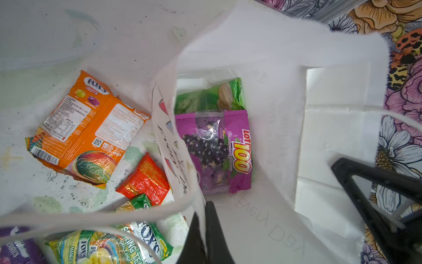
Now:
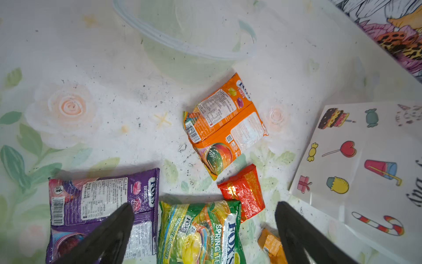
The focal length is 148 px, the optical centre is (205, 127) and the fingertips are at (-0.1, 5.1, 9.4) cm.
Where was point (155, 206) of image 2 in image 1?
[31, 253]
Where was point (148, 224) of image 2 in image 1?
out of view
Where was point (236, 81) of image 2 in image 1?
[83, 79]
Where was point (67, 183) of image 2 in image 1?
out of view
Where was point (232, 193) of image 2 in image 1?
[133, 191]
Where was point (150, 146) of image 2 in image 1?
[4, 193]
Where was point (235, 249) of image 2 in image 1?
[157, 237]
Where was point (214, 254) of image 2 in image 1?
[131, 256]
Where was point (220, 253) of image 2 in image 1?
[138, 251]
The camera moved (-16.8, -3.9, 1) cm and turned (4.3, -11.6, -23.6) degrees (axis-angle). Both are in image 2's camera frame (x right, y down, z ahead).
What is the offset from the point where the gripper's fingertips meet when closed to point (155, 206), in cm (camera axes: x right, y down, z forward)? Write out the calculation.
Match in image 1: (31, 253)
Lens distortion: small
With the camera's turn undone = (31, 253) rotated by (-4.3, 11.6, 23.6) degrees = (54, 181)
Disparity in x = 54 - 155 = -101 px
Pixels from centre = 54 - 205 = -151 px
Depth = (focal length · move right - pixels from centre · move ahead) / disparity = (148 · (-16.8) - (-151) · 1) / (-101) = (-2486.4 - (-151)) / (-101) = -2335.4 / (-101) = 23.1 cm
Right of the camera ≈ -7.8 cm
Down from the camera ≈ 11.6 cm
From the fingertips = (right, down, depth) - fingertips = (-7.8, 11.6, 23.1) - (-0.1, 5.1, 9.4) = (-7.7, 6.5, 13.7) cm
Is that point where the fingertips would close? no
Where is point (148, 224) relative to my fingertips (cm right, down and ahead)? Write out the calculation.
Match in image 1: out of view, so can't triangulate
Depth by eye ≈ 23.5 cm
Right of the camera ≈ -9.1 cm
Down from the camera ≈ 14.4 cm
From the fingertips = (right, down, depth) - fingertips = (-9.1, 14.4, 23.5) - (-0.1, 5.1, 9.4) = (-9.0, 9.3, 14.1) cm
Is that point where the fingertips would close? no
